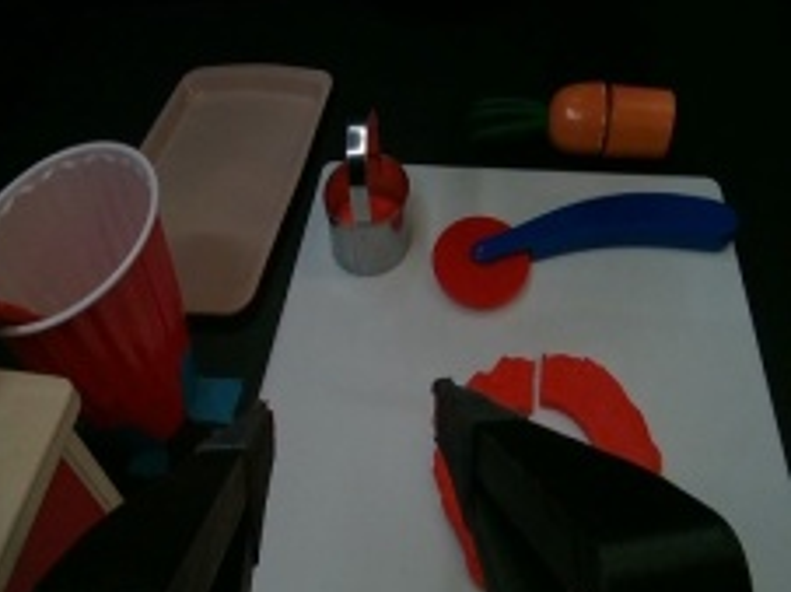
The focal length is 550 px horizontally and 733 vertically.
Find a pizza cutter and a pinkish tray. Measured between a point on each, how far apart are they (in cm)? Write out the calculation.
Pizza cutter: at (477, 260), depth ≈ 34.6 cm
Pinkish tray: at (229, 148), depth ≈ 45.7 cm
Offset in the image plane ≈ 19.7 cm
Depth offset = 45.7 − 34.6 = 11.1 cm
Distance = √(offset in the image plane² + depth offset²) = √(19.7² + 11.1²) = 22.6 cm
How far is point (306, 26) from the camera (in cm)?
53.6
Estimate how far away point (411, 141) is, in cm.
42.5
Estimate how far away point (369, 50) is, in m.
0.495
